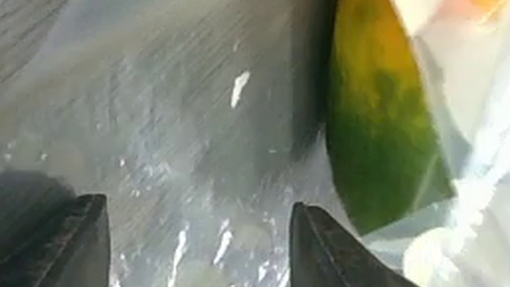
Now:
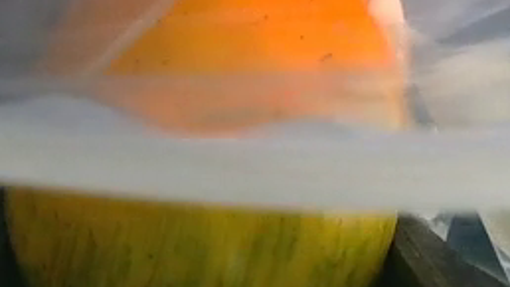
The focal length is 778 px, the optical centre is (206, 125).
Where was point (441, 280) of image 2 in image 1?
on the gripper
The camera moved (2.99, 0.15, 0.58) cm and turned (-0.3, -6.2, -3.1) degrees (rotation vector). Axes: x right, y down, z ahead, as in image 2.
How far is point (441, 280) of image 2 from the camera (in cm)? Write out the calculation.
Same point in image 1: it moves with the camera, so can't triangulate
Depth by eye ~ 10.1 cm
